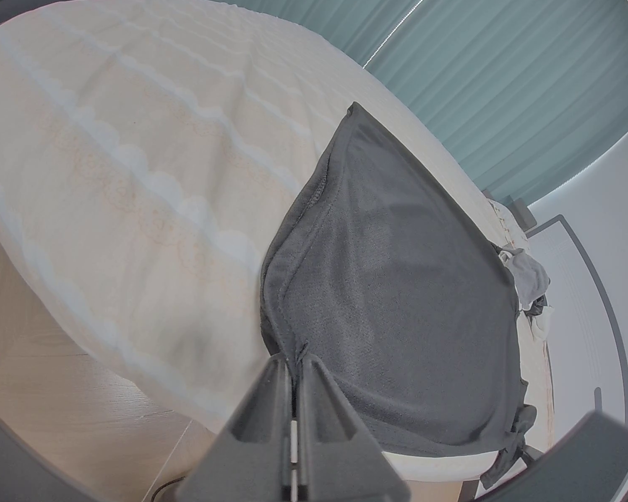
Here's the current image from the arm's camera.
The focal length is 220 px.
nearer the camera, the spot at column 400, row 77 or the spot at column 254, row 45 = spot at column 254, row 45
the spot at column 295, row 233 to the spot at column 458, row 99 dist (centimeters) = 178.1
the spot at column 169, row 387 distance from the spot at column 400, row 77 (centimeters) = 180.1
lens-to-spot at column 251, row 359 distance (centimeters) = 9.3
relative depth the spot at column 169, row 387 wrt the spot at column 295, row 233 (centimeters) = -6.1
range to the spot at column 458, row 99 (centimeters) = 117.3
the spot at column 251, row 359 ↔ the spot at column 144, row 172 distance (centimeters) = 11.3
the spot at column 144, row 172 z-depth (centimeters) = 9.4
